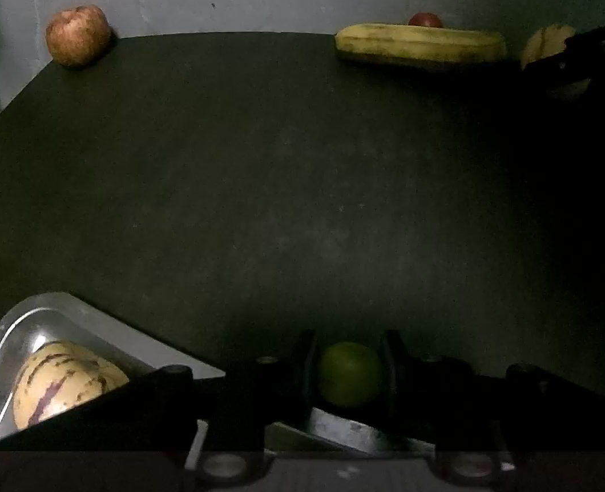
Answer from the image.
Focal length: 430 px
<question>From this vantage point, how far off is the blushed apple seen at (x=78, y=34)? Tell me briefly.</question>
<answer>Roughly 31.3 centimeters from the viewpoint.</answer>
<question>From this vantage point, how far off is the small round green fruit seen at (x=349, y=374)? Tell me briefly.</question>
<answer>Looks like 13.8 centimeters.</answer>
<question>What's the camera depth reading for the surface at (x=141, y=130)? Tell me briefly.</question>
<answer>27.7 centimeters or so.</answer>
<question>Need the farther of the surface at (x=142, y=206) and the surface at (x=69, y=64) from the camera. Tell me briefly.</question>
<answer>Looks like the surface at (x=69, y=64).</answer>
